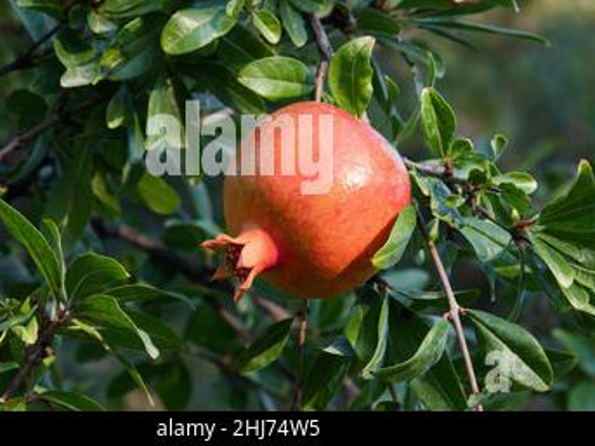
The span of the ripe red pomegranate @ (316, 214) from edge to edge is 8 cm.
A straight line from the stem @ (451, 309) to the ripe red pomegranate @ (316, 214) would be 8 cm long.
